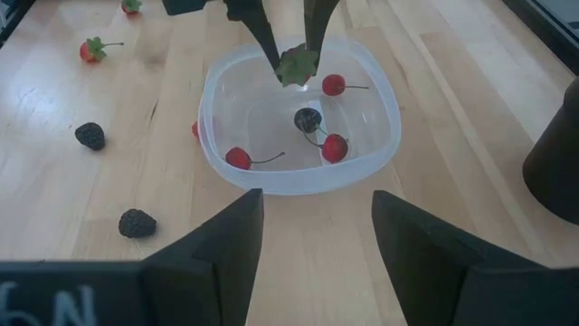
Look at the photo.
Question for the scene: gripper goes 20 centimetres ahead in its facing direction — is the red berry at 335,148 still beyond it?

nope

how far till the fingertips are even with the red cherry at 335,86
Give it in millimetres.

around 222 millimetres

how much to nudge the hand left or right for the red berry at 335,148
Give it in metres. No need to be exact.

0.03 metres to the right

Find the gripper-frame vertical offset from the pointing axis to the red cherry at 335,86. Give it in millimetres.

22 millimetres up

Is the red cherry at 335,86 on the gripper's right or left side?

right

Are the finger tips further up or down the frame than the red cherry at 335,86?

down

